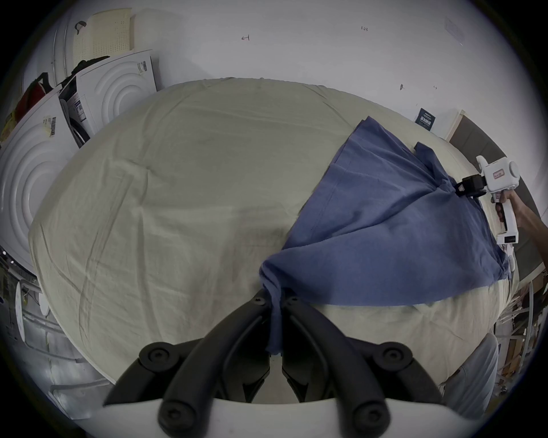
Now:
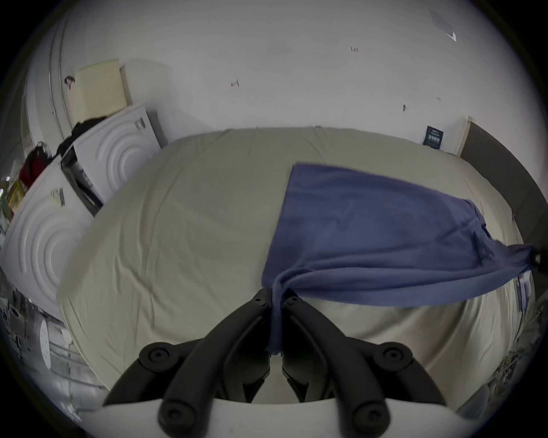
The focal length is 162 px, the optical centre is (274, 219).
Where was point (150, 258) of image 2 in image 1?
[150, 147]
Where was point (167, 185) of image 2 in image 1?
[174, 103]
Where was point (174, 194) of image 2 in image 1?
[182, 106]
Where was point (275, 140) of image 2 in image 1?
[284, 84]
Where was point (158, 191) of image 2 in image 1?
[163, 107]
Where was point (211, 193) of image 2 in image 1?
[225, 104]
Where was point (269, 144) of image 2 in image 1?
[278, 85]
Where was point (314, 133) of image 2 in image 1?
[320, 88]
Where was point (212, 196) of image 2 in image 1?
[226, 105]
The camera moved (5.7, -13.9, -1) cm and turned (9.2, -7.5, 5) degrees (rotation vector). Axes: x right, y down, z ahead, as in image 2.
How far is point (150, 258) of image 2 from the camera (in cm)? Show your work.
In image 1: (150, 147)
Lens distortion: too large to triangulate
Estimated depth ≈ 24.6 cm
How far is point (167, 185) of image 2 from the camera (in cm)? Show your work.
In image 1: (174, 103)
Lens distortion: too large to triangulate
Estimated depth ≈ 39.8 cm
